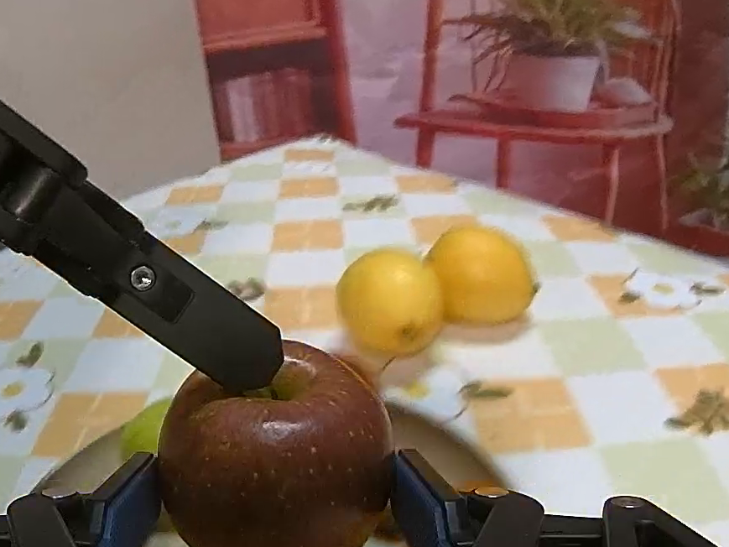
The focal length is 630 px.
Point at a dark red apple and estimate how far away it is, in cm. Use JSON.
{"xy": [273, 484], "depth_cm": 12.1}
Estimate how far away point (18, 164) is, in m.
0.106
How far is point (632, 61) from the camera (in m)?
0.796
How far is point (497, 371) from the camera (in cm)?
32.0
